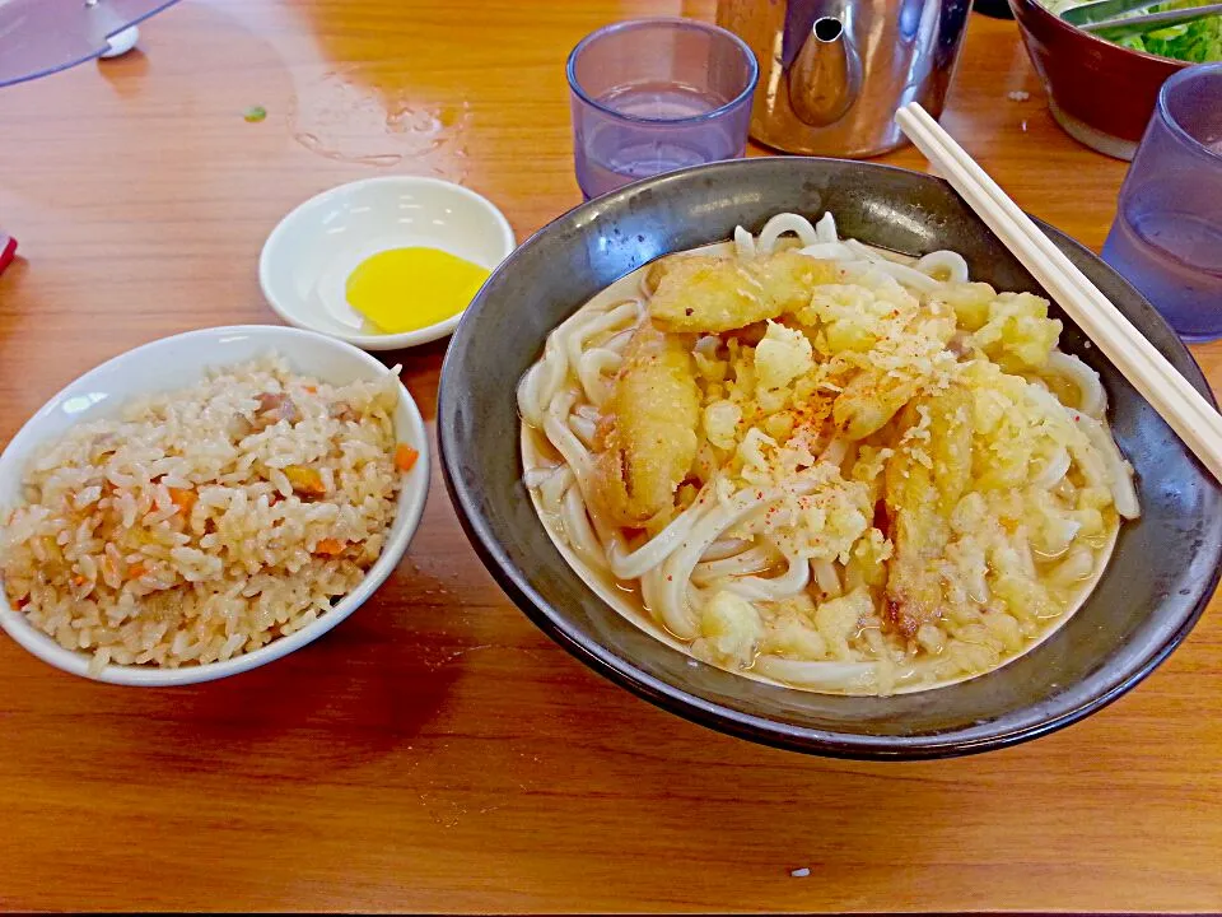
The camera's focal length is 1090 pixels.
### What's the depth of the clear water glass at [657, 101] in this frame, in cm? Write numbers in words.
Forty-four centimetres

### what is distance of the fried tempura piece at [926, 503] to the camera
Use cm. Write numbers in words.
Twenty-nine centimetres

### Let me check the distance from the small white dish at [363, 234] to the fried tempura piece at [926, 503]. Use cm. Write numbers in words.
Twenty-six centimetres

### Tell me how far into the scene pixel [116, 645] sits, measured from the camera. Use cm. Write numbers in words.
Twenty-nine centimetres

